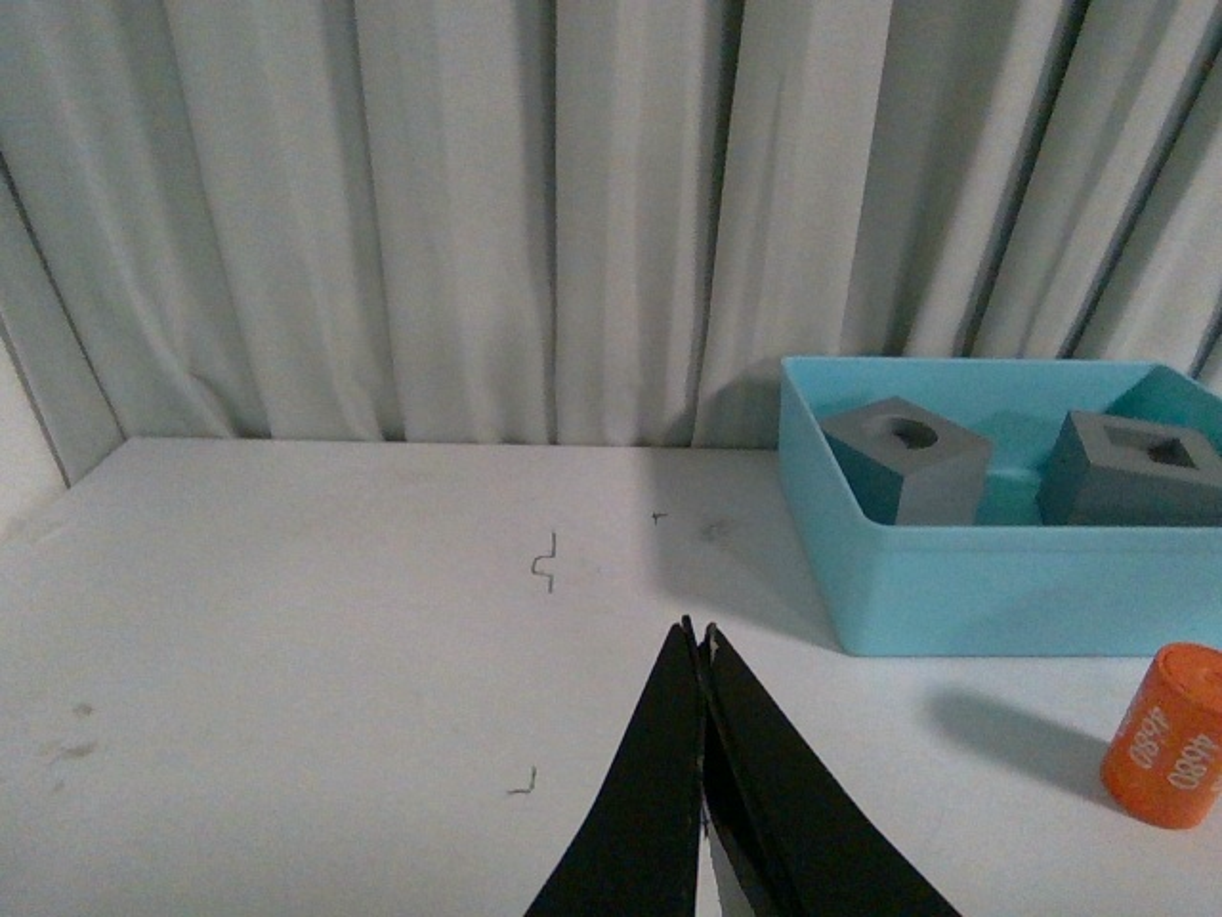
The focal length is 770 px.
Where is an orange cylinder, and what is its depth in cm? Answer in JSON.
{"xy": [1165, 755], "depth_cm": 35.0}
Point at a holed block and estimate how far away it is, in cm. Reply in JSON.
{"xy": [913, 469], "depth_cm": 48.8}
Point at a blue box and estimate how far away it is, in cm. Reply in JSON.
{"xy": [881, 600], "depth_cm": 43.3}
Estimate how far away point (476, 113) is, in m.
0.513
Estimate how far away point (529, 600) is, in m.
0.508
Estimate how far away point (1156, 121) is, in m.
0.514
